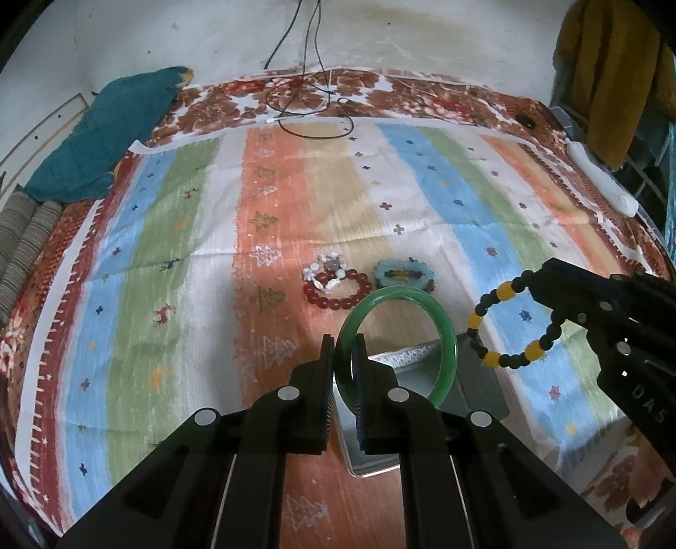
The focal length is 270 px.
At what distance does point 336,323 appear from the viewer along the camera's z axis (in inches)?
11.36

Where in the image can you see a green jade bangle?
[442,322]

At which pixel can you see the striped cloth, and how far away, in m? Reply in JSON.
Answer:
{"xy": [185, 252], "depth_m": 0.333}

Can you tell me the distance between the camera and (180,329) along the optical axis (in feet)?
0.88

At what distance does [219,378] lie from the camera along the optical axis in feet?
0.78

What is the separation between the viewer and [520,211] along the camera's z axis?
444 mm

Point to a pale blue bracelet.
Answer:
[405, 274]

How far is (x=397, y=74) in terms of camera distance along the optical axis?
2.498 feet

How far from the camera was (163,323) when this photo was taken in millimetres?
269

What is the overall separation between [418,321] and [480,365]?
3.78 inches

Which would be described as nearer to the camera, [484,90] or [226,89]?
[226,89]

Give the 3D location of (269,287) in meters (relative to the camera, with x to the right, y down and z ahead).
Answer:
(-0.080, 0.015, 0.309)

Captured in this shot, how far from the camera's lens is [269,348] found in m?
0.26

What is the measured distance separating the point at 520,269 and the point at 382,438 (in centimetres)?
40.2

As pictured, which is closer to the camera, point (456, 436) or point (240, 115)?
point (456, 436)

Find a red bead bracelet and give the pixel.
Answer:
[338, 289]

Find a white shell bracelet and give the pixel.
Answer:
(325, 270)

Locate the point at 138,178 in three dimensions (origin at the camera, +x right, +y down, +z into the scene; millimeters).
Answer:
(-452, -220, 454)

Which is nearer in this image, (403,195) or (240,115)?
(403,195)

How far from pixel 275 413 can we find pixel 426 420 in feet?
0.14

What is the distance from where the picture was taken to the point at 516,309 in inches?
12.04

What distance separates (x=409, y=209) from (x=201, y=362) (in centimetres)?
36.5

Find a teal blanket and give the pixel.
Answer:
[103,135]
